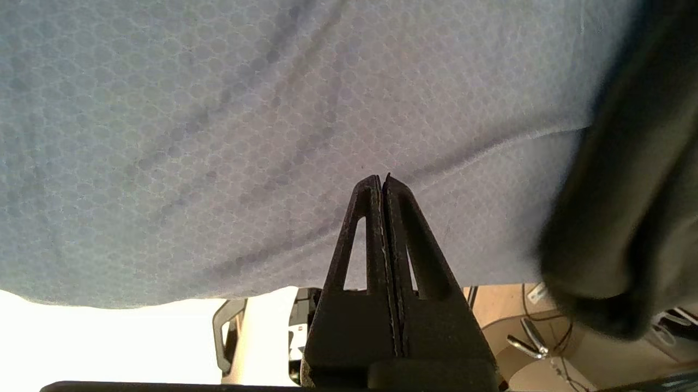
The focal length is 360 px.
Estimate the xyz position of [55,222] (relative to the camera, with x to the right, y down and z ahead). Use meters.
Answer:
(-0.151, 0.012, 0.180)

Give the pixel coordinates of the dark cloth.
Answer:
[627,218]

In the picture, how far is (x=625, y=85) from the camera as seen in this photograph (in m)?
0.235

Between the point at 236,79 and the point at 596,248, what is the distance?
11.47 inches

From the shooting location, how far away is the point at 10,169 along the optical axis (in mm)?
163

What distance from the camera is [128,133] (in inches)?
6.58

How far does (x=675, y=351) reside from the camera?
120.1cm

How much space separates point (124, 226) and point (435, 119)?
0.189 metres

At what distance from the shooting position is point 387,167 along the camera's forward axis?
0.220 metres

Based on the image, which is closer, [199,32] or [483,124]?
[199,32]

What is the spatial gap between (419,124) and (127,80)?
0.506 ft

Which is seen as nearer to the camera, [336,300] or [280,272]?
[336,300]

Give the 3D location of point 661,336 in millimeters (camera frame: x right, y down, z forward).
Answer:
(1095, 482, 1228)

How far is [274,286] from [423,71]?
0.586ft

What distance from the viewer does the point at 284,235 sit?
0.719 feet

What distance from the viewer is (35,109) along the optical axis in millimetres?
154

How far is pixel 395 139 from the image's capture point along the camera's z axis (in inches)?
8.41

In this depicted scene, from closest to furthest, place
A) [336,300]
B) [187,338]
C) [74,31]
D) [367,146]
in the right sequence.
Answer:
[336,300], [74,31], [367,146], [187,338]
